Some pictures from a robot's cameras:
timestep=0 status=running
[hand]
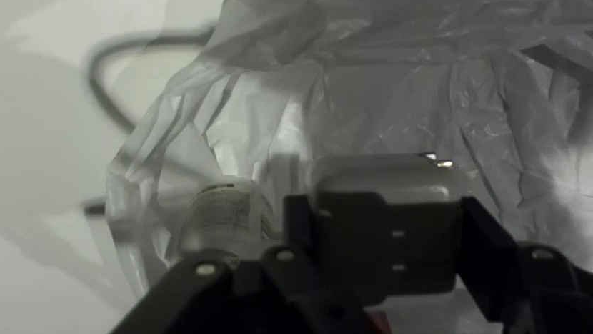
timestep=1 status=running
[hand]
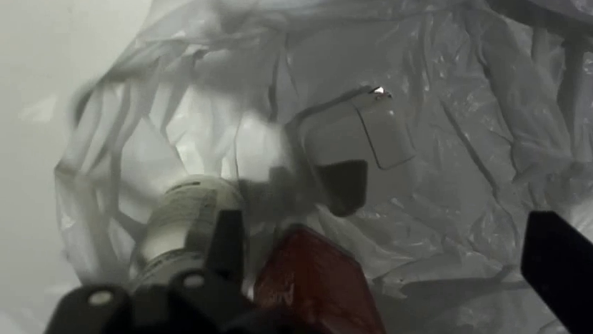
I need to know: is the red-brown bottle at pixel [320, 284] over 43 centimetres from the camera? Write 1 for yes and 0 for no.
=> 0
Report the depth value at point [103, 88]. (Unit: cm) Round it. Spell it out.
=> Nineteen centimetres
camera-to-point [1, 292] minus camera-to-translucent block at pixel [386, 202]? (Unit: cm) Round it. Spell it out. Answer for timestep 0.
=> Fifteen centimetres
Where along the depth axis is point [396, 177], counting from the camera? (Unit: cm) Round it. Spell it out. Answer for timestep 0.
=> Fifteen centimetres
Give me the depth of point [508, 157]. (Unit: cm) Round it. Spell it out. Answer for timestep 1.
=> Twenty-six centimetres
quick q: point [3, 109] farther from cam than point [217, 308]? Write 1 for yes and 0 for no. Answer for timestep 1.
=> 1
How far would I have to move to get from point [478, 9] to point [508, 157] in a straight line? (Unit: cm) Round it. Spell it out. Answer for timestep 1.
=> Seven centimetres
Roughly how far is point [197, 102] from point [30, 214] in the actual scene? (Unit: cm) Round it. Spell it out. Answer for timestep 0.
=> Twelve centimetres
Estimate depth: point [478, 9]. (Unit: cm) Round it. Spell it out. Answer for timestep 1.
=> Twenty-three centimetres
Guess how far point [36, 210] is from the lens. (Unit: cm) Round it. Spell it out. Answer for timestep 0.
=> Twenty-eight centimetres
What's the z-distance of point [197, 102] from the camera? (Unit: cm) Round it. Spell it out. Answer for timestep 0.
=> Twenty-four centimetres
